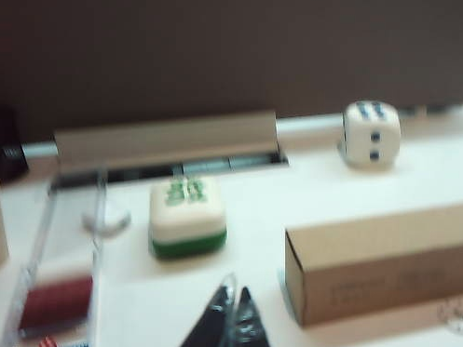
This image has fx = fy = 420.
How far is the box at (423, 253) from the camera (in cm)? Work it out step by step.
Actual size ~ 9.0 cm
Edges: (417, 209), (430, 299)
Size in pixels = sqrt((430 - 417)**2 + (299 - 209)**2) = 91 px
Distance from the camera = focal length * actual size / size in pixels = 420 * 9.0 / 91 = 41.5 cm
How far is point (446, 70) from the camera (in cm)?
83.4
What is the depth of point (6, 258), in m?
0.491
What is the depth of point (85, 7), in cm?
64.3
